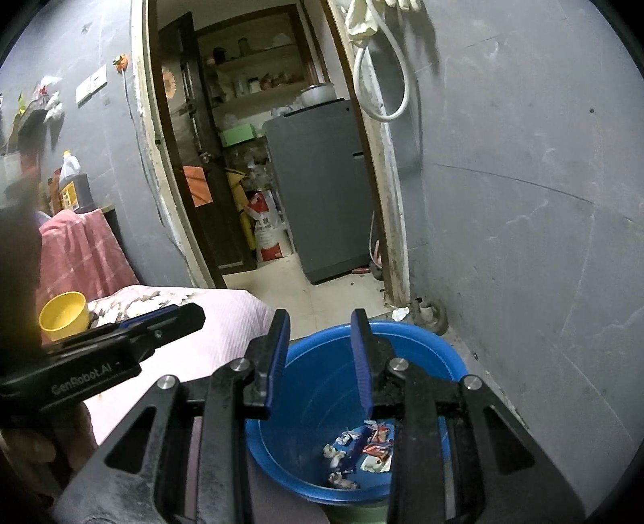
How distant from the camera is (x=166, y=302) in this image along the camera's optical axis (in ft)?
1.22

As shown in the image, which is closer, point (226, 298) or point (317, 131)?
point (226, 298)

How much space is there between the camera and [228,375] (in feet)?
0.22

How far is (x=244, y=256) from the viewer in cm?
165.3

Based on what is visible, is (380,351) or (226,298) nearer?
(380,351)

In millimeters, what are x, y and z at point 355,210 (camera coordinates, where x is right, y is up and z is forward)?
(183, 224, 1180)

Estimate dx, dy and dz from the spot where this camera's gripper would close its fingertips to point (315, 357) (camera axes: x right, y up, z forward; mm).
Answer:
(-4, -121, 236)

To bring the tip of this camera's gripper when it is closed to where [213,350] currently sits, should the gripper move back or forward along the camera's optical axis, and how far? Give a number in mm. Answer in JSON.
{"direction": "forward", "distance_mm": 152}

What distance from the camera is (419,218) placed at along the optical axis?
81.6cm

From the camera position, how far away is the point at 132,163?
0.61m

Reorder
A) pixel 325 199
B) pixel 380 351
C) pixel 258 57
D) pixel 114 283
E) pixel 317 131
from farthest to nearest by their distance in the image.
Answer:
pixel 258 57
pixel 325 199
pixel 317 131
pixel 114 283
pixel 380 351

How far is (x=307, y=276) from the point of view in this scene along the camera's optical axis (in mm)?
1297

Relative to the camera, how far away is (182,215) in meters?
0.74

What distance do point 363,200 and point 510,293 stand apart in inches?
32.81

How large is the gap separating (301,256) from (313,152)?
1.684 ft

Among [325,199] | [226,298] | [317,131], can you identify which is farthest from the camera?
[325,199]

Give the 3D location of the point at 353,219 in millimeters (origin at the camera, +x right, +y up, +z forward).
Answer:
(179, 182, 1197)

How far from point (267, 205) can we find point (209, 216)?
15.61 inches

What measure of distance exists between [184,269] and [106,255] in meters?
0.30

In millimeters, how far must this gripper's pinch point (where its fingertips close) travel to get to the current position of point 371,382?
62

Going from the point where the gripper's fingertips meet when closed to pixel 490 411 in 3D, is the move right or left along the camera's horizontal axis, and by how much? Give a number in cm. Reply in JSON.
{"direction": "right", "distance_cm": 5.1}

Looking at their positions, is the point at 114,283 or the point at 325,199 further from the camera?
the point at 325,199

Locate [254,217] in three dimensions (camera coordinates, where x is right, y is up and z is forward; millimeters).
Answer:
(-432, 272, 1649)

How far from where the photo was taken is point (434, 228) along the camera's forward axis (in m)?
0.78

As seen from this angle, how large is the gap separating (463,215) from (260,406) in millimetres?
693

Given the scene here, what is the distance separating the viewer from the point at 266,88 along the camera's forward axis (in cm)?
162.9

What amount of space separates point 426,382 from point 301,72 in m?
2.16
